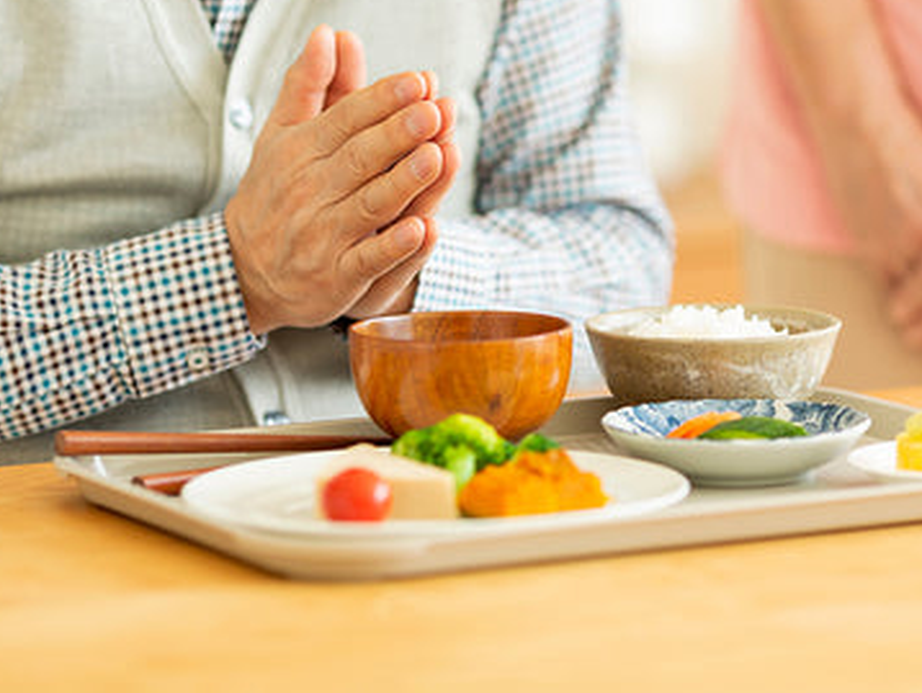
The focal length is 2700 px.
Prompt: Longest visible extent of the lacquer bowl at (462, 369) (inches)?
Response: 4.4in, roughly.

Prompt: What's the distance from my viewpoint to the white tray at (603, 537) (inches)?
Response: That's 49.0in.

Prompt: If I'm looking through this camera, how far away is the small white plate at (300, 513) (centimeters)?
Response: Roughly 127.2cm from the viewpoint.

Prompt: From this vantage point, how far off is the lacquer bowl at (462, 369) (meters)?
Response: Approximately 1.376m.

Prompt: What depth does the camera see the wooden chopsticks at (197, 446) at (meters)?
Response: Looks like 1.402m.

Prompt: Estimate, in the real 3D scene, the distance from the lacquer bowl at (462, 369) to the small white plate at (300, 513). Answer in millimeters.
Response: I get 141mm.

